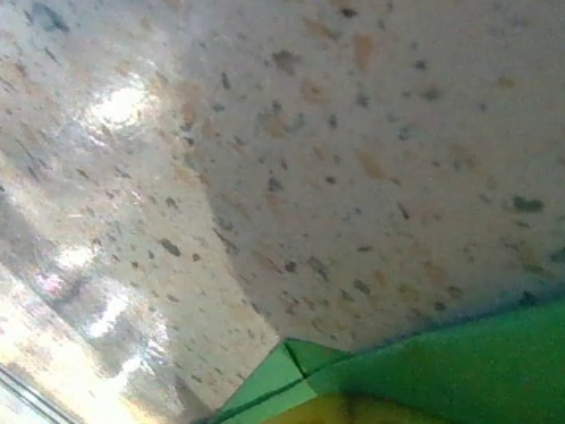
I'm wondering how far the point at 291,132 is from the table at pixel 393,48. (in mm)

Looks like 17mm.

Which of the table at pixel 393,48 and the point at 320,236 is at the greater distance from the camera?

The point at 320,236 sits farther back.

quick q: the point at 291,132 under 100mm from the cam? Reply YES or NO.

YES

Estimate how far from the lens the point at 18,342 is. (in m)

Roughly 0.230m from the viewpoint.

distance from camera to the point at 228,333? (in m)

I'd estimate 0.104m.

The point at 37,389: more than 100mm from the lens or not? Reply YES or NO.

YES

